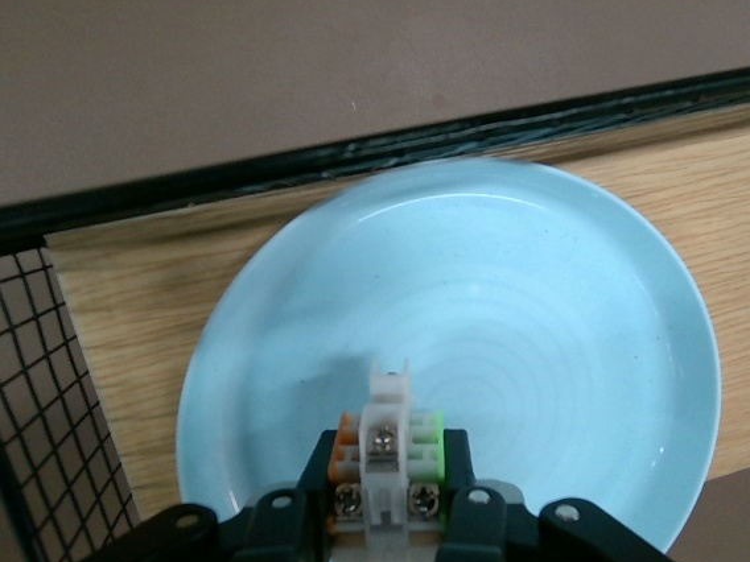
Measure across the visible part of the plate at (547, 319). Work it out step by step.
True span ≈ 18.3 cm
Edge pixels: (205, 328), (717, 364)
Apparent span = sqrt((717 - 205)^2 + (364 - 328)^2) = 513 px
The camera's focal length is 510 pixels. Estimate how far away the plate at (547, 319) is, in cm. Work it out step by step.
Depth = focal length * true span / apparent span = 510 * 18.3 / 513 = 18.2 cm
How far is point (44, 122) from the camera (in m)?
0.287
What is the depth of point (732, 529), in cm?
43.3
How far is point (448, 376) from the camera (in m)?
0.185
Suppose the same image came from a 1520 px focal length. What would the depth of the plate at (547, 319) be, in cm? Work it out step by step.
Depth = focal length * true span / apparent span = 1520 * 18.3 / 513 = 54.2 cm
